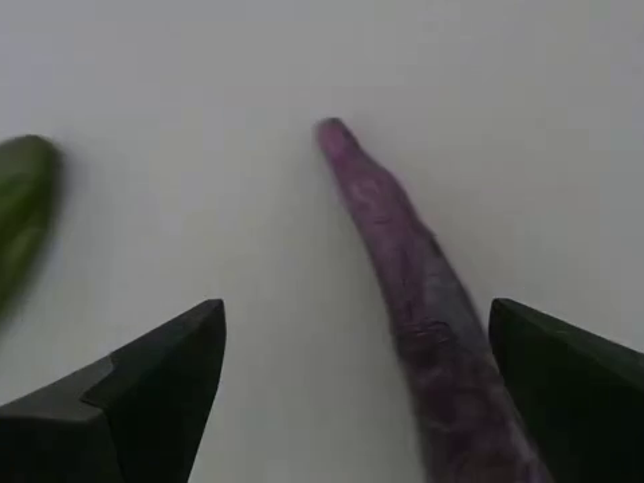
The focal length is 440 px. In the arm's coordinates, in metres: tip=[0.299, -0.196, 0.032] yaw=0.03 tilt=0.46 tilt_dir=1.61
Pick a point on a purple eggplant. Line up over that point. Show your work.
Purple eggplant: pixel (417, 295)
Spot straight below the gripper: (344, 313)
Error right in the picture ≈ 0.020 m
Error up in the picture ≈ 0.006 m
Picture right, in the arm's axes = (cos(yaw), sin(yaw)) = (cos(0.03), sin(0.03)) = (1.000, 0.030)
Picture up, in the arm's axes = (-sin(yaw), cos(yaw)) = (-0.030, 1.000)
Move = error right · picture right + error up · picture up = 0.020 · (1.000, 0.030) + 0.006 · (-0.030, 1.000) = (0.020, 0.007) m
Target = tip + move = (0.299, -0.196) + (0.020, 0.007) = (0.319, -0.189) m
Length of the move = √(0.020² + 0.007²) = 0.021 m
Lined up before the move (within 0.02 m)? 0.021 ≥ 0.02, so no
